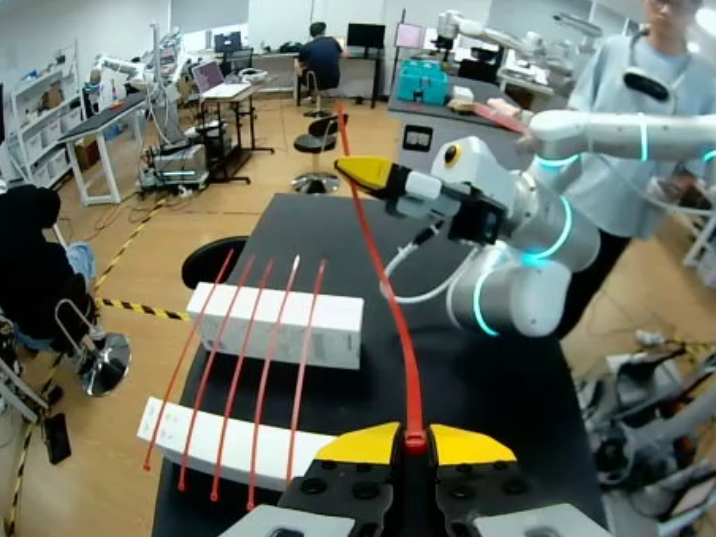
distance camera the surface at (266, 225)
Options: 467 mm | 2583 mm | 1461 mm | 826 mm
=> 826 mm
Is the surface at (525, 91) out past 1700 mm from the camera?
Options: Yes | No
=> Yes
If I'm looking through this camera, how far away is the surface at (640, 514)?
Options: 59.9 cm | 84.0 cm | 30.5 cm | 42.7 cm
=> 59.9 cm
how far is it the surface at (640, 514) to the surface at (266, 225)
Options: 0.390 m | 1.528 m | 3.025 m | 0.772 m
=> 1.528 m
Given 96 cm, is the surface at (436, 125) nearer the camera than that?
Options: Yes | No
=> No
